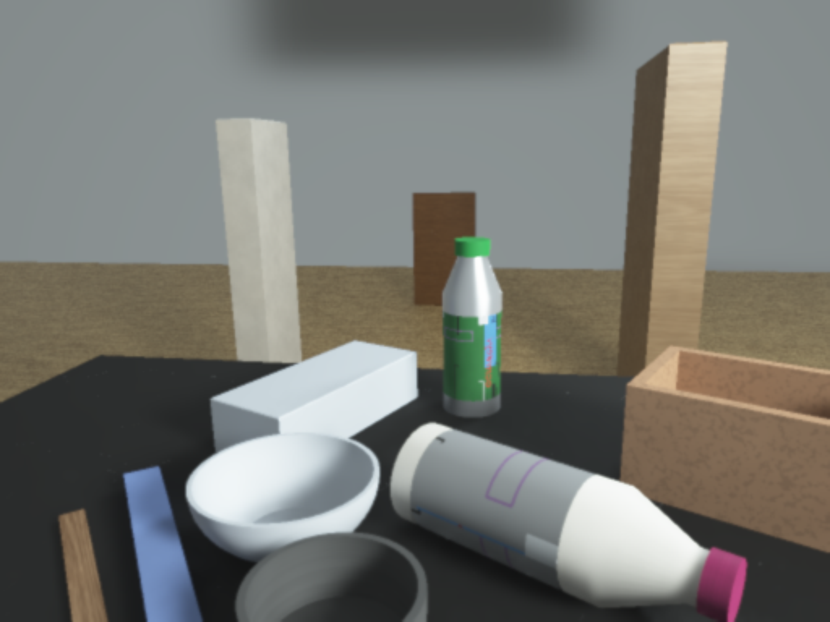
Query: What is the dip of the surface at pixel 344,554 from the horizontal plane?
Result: about 88 deg
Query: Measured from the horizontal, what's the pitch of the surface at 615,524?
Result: about 43 deg
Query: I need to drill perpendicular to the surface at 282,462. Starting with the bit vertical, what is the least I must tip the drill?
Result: about 63 deg
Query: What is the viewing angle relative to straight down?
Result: about 76 deg
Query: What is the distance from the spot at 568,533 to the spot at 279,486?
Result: about 7.6in
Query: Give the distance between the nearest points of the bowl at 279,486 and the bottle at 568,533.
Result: about 0.3in
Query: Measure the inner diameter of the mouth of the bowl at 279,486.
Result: about 4.1in
